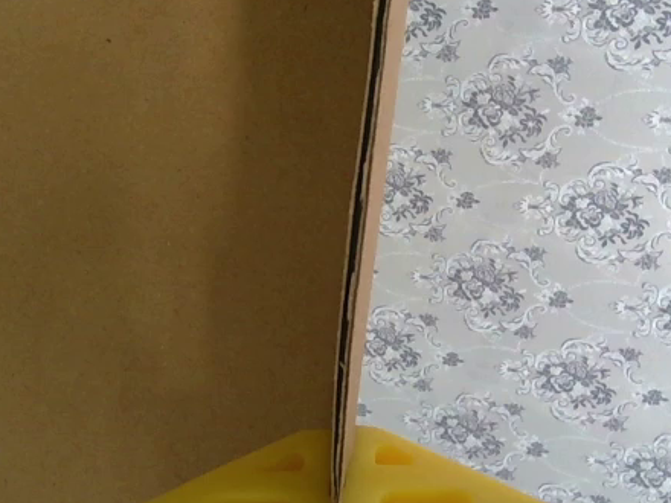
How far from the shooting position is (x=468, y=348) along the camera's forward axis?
1.373 ft

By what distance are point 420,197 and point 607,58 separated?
137mm

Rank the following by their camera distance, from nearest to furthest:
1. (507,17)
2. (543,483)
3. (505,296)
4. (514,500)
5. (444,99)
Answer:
1. (514,500)
2. (507,17)
3. (444,99)
4. (505,296)
5. (543,483)

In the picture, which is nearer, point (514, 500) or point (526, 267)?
point (514, 500)

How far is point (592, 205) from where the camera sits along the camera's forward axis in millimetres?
362

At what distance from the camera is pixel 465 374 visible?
426mm

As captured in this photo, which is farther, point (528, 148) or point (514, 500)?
point (528, 148)

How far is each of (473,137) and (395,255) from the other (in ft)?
0.315

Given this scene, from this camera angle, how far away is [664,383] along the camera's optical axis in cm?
38.2

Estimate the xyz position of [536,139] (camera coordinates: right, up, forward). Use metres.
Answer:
(0.121, 0.068, 0.360)

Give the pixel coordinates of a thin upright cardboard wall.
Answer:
[363,218]

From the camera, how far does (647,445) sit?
39.9 centimetres

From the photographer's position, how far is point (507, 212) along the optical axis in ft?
1.246

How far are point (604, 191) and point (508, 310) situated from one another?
3.87 inches

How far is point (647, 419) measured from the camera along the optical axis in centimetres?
39.4

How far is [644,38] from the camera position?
325mm

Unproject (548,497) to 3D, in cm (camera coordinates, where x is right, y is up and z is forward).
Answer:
(15.4, -17.8, 43.6)

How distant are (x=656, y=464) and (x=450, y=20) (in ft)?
1.047
